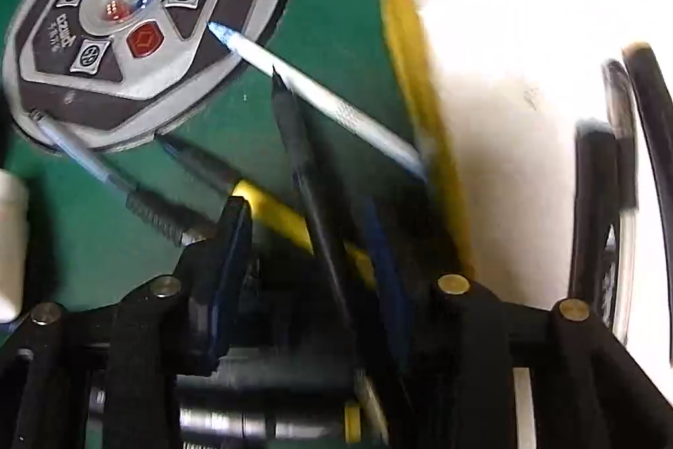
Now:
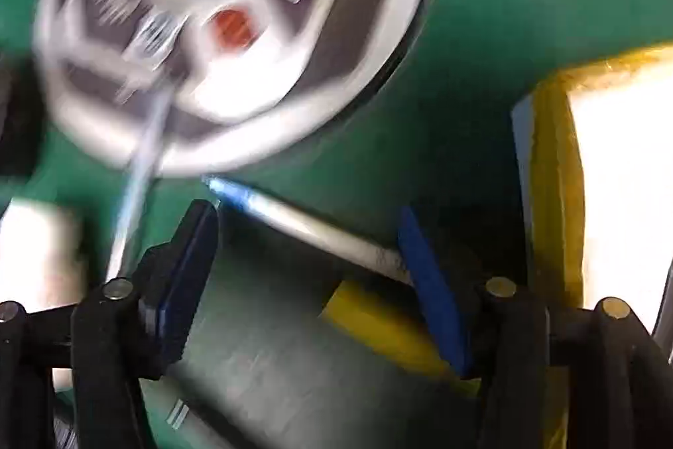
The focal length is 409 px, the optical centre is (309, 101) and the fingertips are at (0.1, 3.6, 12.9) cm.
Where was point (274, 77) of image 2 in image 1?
[175, 64]
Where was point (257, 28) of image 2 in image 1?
[161, 36]
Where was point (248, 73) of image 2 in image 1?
[157, 67]
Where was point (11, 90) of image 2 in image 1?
out of view
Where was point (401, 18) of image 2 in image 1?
[267, 10]
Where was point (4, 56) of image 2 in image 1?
out of view
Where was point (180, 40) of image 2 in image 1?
[107, 55]
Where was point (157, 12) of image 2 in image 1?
[91, 39]
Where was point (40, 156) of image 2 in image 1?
[4, 159]
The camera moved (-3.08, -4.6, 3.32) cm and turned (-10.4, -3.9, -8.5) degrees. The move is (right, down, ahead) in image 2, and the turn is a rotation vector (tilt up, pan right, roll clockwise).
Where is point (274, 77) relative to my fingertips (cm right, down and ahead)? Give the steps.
In image 1: (175, 64)
Lens distortion: small
With the camera's turn undone = (175, 64) rotated by (10.4, 3.9, 8.5) degrees = (213, -29)
Parallax in y = -29 - 77 = -106 px
Pixels from centre = -29 - 101 = -130 px
Depth = (focal length · move down - pixels from centre · move ahead) / parallax = (409 · (-4.6) - (-130) · 3.32) / (-106) = (-1881.4 - (-431.6)) / (-106) = -1449.8 / (-106) = 13.7 cm
Right of the camera = (x - centre x) · depth / focal length = (274 - 309) · 13.7 / 409 = -1.2 cm
Down from the camera = (y - centre y) · depth / focal length = (77 - 101) · 13.7 / 409 = -0.8 cm
From the fingertips = (right, down, depth) - fingertips = (-1.2, -0.8, 13.7) - (0.1, 3.6, 12.9) = (-1.3, -4.4, 0.8) cm
Between the fingers? no
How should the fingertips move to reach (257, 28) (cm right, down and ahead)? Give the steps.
In image 1: (161, 36)
Lens distortion: small
With the camera's turn undone = (161, 36) rotated by (10.4, 3.9, 8.5) degrees = (202, -61)
Parallax in y = -61 - 28 = -89 px
Pixels from centre = -61 - 101 = -162 px
Depth = (focal length · move down - pixels from centre · move ahead) / parallax = (409 · (-4.6) - (-162) · 3.32) / (-89) = (-1881.4 - (-537.84)) / (-89) = -1343.56 / (-89) = 15.1 cm
Right of the camera = (x - centre x) · depth / focal length = (257 - 309) · 15.1 / 409 = -1.9 cm
Down from the camera = (y - centre y) · depth / focal length = (28 - 101) · 15.1 / 409 = -2.7 cm
From the fingertips = (right, down, depth) - fingertips = (-1.9, -2.7, 15.1) - (0.1, 3.6, 12.9) = (-2.0, -6.3, 2.2) cm
Between the fingers? no
